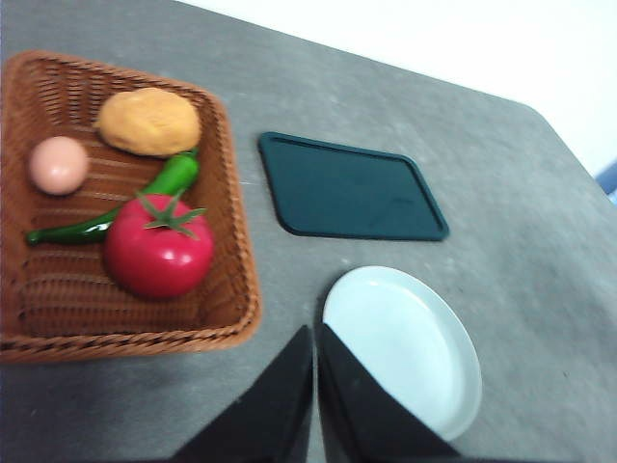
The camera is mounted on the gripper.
Operator: Along the direction of approach, how far does the small pale pink fruit located at (58, 166) lie ahead of the tips?
Robot: Along the gripper's pointing direction, the small pale pink fruit located at (58, 166) lies ahead of the fingertips by 24.8 centimetres.
Operator: what's the in-plane offset to the orange-yellow fruit located at (149, 122) from the tool tip's line
Robot: In the wrist camera view, aligning the jaws with the orange-yellow fruit located at (149, 122) takes a move of 15.4 centimetres left and 2.4 centimetres up.
Operator: Is the green chili pepper sitting left or right of the fingertips?
Robot: Aligning the TCP with the green chili pepper requires a shift to the left.
Operator: Which way and how far, horizontally and vertically, to line the fingers up with the pale round plate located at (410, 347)?
Robot: Aligning the claw with the pale round plate in the tool frame takes 10.0 centimetres right and 20.9 centimetres down.
Operator: Relative to the gripper, how far over to the left or right is the small pale pink fruit located at (58, 166)?
Robot: Measured left/right from the fingertips, the small pale pink fruit located at (58, 166) sits 21.0 centimetres left.
Operator: Is the brown wicker basket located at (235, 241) less than 36 centimetres from the gripper's fingertips? Write 1 for yes and 0 for no.
Robot: 1
